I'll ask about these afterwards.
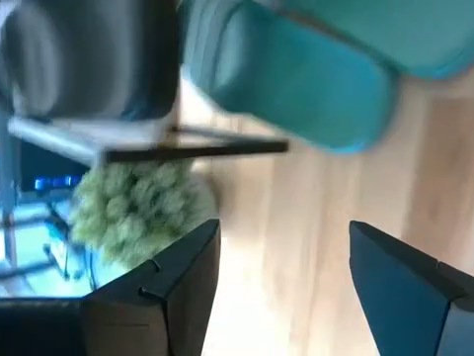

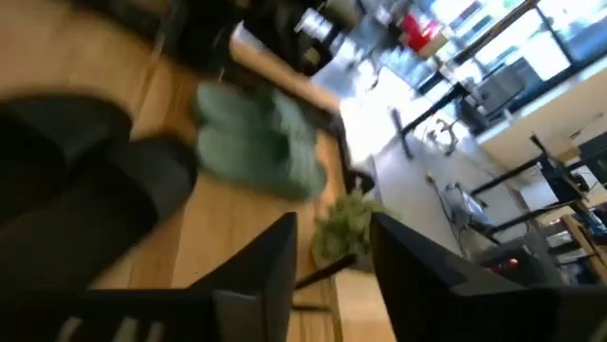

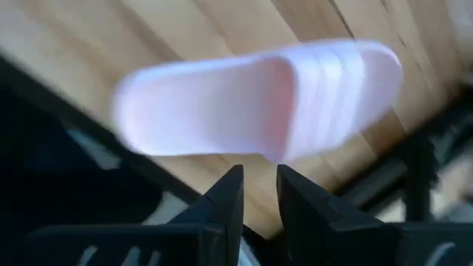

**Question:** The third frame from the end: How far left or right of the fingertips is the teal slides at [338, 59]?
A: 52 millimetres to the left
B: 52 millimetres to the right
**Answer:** B

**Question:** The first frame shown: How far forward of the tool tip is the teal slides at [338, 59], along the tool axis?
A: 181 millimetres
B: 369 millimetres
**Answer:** A

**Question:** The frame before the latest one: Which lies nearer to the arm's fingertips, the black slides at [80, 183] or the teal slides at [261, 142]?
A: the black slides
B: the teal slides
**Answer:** A

